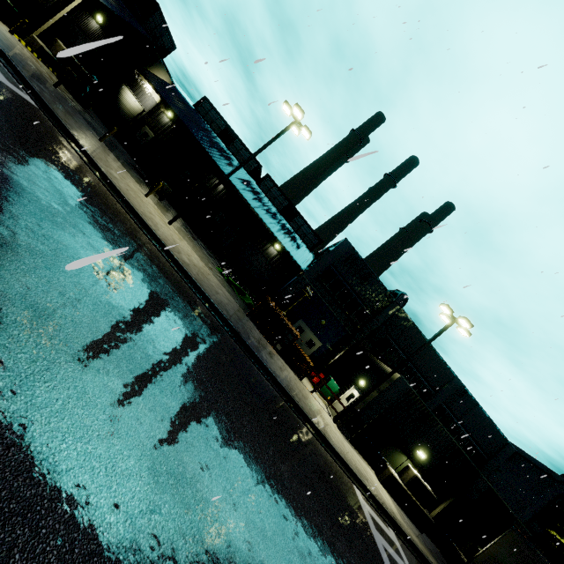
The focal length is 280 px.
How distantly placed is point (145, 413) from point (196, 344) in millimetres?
3721

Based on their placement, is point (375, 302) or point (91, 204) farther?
point (375, 302)

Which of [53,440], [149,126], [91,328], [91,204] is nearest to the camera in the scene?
[53,440]

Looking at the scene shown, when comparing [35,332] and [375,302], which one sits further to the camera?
[375,302]

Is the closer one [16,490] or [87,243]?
[16,490]

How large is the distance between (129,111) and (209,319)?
3012 centimetres

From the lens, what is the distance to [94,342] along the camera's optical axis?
4551mm

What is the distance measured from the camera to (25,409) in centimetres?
295

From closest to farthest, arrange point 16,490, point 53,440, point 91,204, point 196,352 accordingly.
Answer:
point 16,490
point 53,440
point 196,352
point 91,204

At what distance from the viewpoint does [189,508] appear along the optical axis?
12.6 feet

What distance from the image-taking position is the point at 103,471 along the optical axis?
3186 mm

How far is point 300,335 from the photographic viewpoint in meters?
25.1

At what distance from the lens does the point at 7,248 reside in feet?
14.3

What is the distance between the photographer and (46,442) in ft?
9.48

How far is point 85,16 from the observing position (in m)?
25.0

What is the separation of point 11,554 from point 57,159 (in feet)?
34.3

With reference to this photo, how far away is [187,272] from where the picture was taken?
1207cm

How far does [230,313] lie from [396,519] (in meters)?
12.2

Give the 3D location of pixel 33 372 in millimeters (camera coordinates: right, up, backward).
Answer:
(-2914, -1057, -3301)

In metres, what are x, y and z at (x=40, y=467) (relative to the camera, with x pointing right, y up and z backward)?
(-2.31, -1.77, -2.70)

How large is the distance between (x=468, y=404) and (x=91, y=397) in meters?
31.0

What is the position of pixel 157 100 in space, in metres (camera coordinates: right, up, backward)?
(-13.63, 19.80, -30.83)

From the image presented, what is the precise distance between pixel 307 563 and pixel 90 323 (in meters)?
5.89
